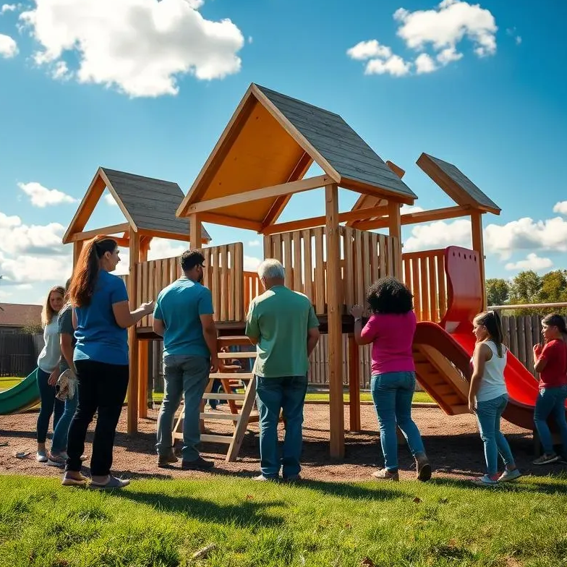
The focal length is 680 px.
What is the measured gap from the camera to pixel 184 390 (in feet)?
24.3

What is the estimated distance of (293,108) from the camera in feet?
34.6

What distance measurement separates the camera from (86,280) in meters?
5.64

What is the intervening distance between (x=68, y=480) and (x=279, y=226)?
865 cm

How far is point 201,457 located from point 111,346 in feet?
10.2

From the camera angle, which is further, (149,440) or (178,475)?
(149,440)

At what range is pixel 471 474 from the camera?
7.30 m

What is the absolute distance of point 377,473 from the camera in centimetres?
684

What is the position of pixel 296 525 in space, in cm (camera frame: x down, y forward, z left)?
(154, 436, -8)

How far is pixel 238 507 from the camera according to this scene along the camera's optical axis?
194 inches

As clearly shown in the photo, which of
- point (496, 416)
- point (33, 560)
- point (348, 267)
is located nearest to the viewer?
point (33, 560)

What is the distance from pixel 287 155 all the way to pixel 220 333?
11.7 feet

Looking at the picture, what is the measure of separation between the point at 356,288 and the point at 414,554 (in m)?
6.02

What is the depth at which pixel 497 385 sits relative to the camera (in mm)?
6443

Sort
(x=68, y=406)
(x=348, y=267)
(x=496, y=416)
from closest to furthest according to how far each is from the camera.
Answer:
(x=496, y=416) < (x=68, y=406) < (x=348, y=267)

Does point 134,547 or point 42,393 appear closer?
point 134,547

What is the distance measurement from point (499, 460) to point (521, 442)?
5.73 ft

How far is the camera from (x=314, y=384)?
26.2 meters

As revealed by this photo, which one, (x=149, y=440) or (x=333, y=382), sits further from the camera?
(x=149, y=440)

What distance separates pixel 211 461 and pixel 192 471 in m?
0.85

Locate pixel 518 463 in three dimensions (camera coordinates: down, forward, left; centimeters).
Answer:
(210, 800, -273)

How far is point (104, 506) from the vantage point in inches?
189

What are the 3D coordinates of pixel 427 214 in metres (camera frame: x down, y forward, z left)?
(-1.31, 12.88, -2.74)
